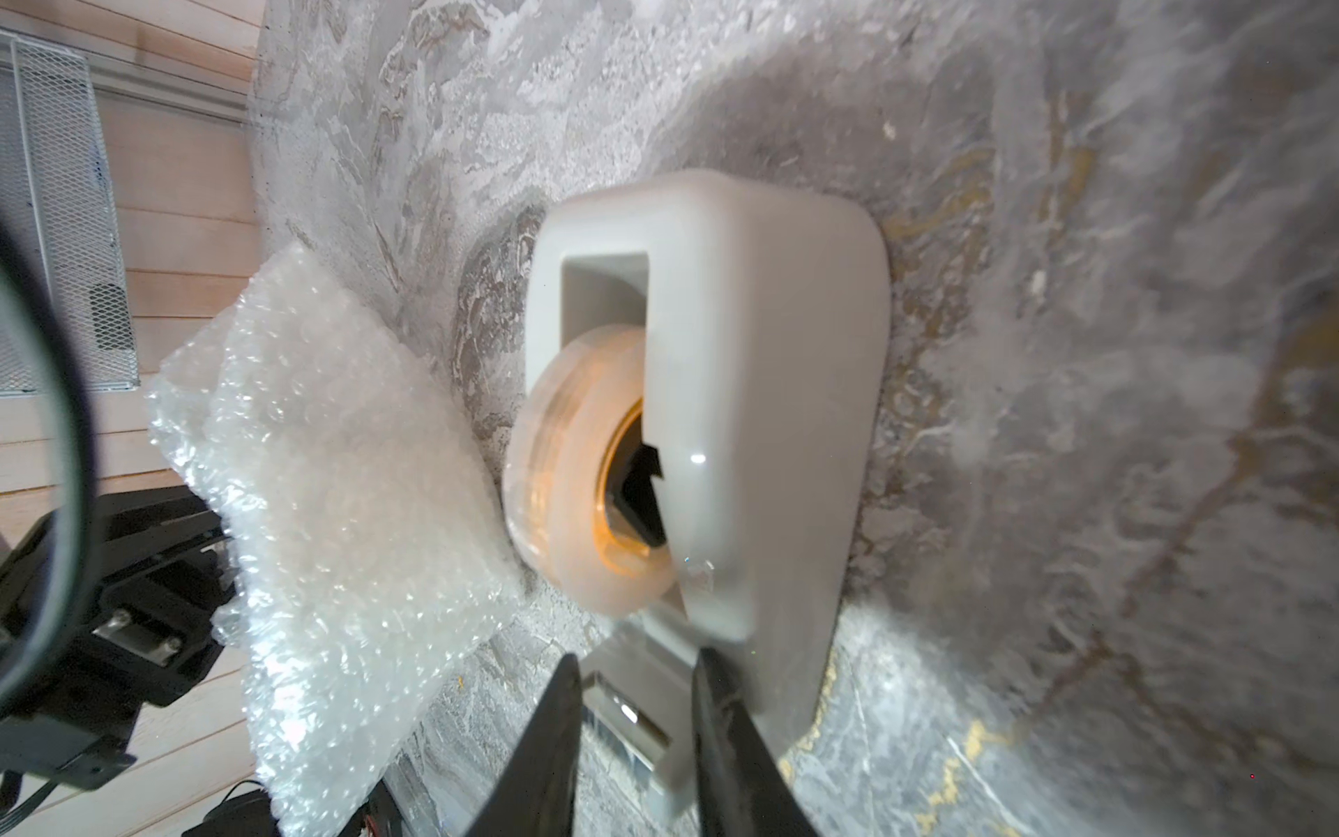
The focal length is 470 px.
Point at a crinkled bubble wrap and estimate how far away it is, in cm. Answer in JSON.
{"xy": [309, 428], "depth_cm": 16.6}
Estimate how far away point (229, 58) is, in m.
0.564
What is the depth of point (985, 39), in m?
0.078
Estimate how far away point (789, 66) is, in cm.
10.1
